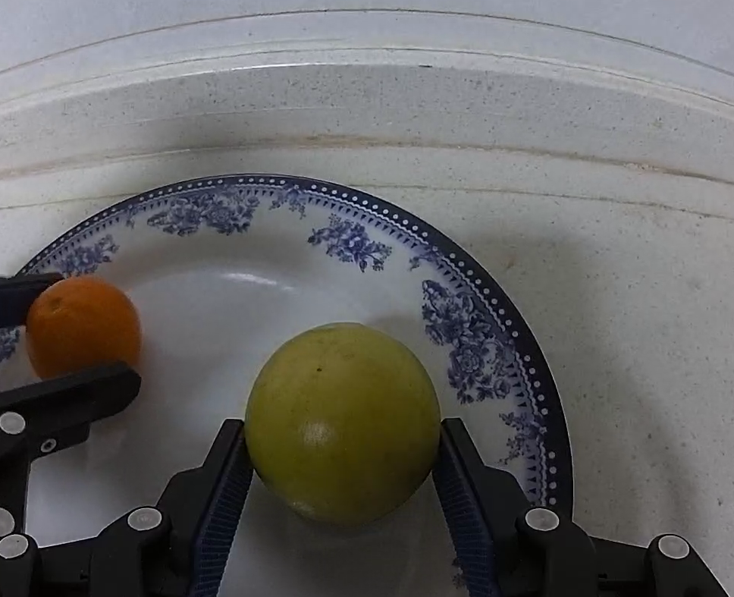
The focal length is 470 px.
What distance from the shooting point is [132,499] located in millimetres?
118

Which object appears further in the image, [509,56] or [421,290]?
[509,56]

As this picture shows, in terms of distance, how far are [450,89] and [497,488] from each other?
0.161m

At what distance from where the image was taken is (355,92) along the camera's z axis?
0.186 m

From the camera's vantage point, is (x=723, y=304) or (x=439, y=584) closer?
(x=439, y=584)

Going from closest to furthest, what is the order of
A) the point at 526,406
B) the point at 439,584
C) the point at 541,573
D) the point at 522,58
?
1. the point at 541,573
2. the point at 439,584
3. the point at 526,406
4. the point at 522,58

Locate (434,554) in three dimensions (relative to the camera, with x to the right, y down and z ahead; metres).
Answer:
(0.018, 0.067, 0.109)

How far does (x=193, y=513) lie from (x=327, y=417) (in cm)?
3.3

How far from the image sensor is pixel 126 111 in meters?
0.188

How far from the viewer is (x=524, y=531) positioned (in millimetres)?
71

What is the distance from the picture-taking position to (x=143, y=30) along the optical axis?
6.57 inches

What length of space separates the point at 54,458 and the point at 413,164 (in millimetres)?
185

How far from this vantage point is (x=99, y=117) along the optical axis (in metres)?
0.188

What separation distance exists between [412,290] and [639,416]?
0.091 metres

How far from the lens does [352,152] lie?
0.206 metres

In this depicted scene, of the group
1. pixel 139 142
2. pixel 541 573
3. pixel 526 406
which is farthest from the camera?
pixel 139 142

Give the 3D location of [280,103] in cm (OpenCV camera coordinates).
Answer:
(-3.7, -8.6, 19.0)

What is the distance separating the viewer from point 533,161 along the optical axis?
205 mm

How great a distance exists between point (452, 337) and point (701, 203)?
0.563 ft

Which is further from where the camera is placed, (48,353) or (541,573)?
(48,353)

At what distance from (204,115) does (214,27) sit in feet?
0.138

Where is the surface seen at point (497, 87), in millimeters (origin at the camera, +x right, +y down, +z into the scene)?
(57, -91, 181)

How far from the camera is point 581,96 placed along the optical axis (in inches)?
7.09
